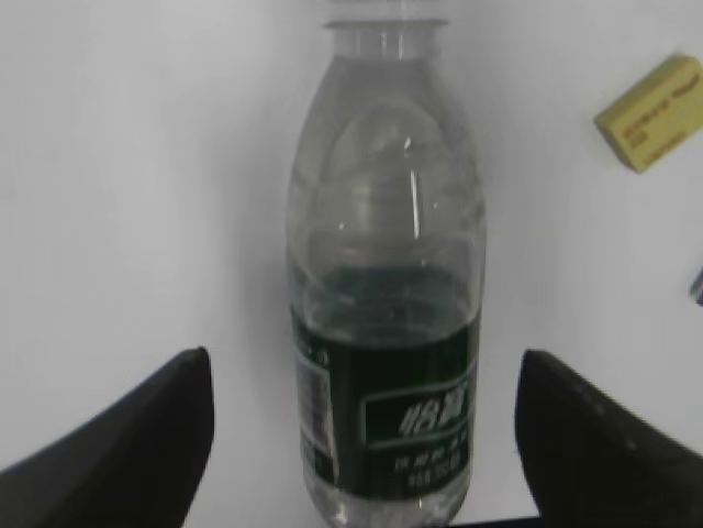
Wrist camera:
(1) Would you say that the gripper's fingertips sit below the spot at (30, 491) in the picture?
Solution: No.
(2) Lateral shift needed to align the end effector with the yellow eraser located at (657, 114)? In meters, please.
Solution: Around 0.092 meters to the right.
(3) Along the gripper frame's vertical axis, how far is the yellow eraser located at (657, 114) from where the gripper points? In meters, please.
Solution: You'd move 0.053 meters up.
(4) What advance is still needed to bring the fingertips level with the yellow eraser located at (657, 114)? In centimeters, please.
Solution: It's 7.5 centimeters.
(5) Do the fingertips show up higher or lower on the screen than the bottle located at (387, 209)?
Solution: The fingertips are lower in the 2D image.
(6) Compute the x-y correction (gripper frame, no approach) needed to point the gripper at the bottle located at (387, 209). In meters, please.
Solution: Go 0.006 meters to the right and 0.036 meters up.
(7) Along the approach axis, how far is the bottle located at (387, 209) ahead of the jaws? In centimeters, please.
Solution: 2.9 centimeters along the approach axis.
